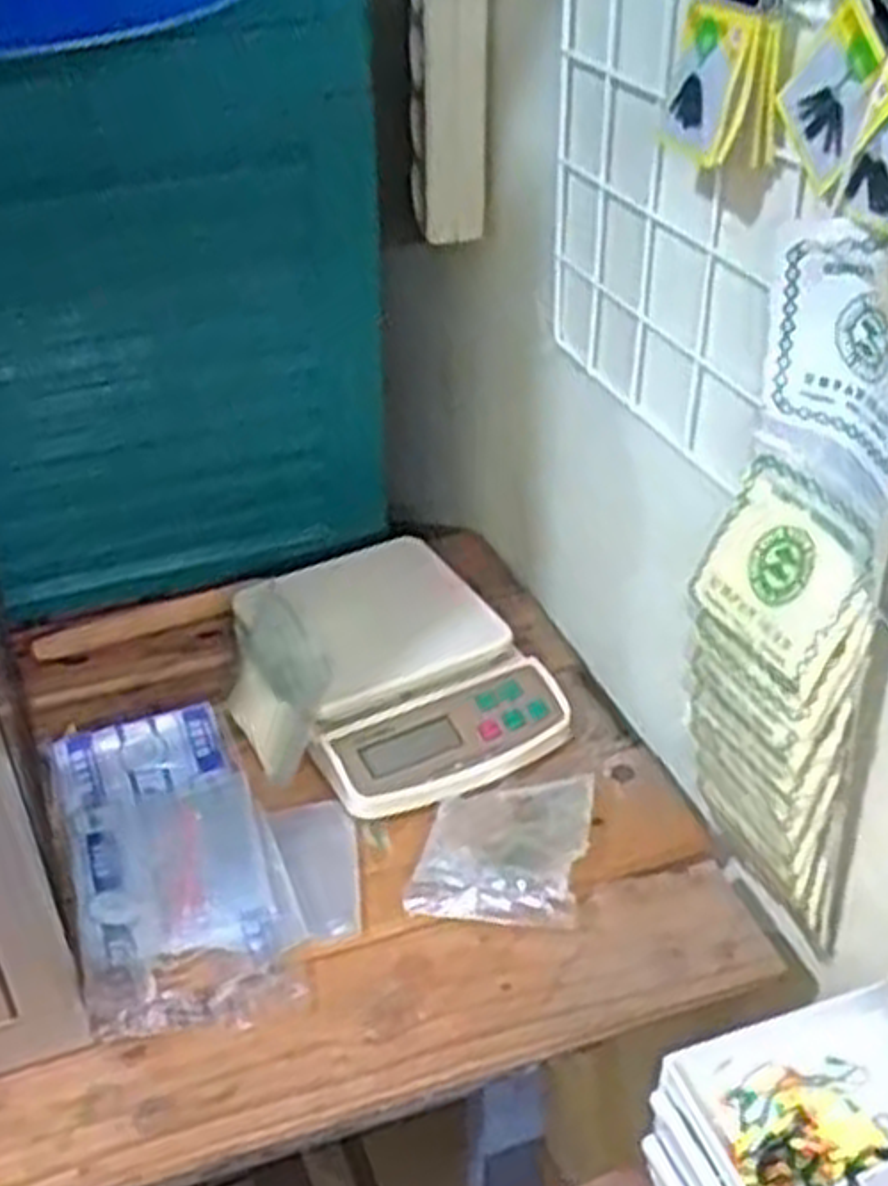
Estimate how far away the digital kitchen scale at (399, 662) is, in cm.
86.7
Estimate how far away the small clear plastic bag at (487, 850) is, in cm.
76.8
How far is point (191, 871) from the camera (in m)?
0.756
